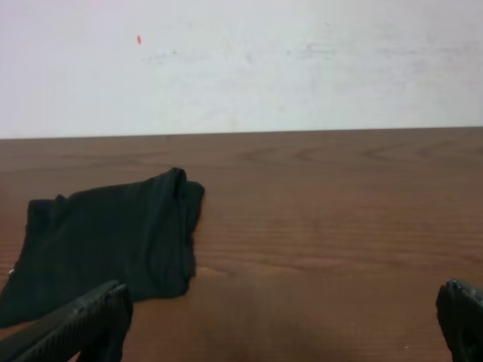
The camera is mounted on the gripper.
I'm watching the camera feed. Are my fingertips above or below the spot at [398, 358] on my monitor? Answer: Above
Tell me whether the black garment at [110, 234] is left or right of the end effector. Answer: Left
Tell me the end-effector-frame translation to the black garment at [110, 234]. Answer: Left by 18.4 centimetres, down by 12.6 centimetres, forward by 20.8 centimetres
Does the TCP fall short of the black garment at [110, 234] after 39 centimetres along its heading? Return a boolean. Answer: False
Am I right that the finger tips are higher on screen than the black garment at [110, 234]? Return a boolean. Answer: False
